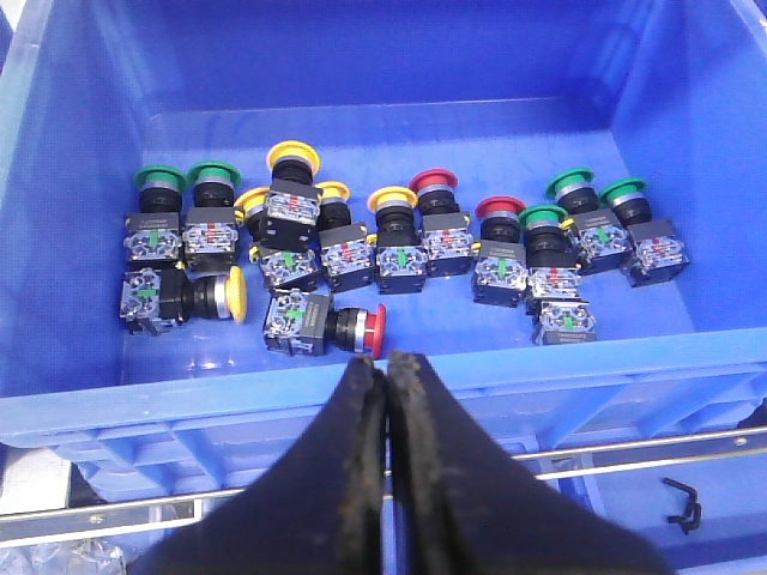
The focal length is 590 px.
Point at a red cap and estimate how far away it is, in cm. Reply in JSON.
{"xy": [499, 203], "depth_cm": 43.8}
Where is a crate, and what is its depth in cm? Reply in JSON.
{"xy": [501, 92], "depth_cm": 52.8}
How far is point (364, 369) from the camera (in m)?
0.12
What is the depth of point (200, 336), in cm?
39.6
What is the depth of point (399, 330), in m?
0.41
